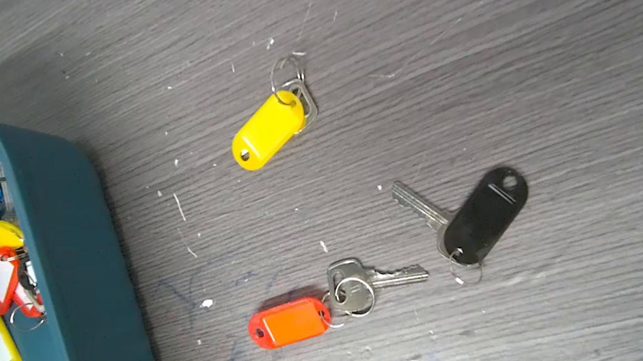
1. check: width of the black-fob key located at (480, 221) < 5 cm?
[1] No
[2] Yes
2
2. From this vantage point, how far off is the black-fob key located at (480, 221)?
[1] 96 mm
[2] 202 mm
2
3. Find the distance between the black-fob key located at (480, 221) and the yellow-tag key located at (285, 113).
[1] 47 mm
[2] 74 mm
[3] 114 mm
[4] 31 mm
3
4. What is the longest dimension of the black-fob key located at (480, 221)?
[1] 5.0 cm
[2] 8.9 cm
1
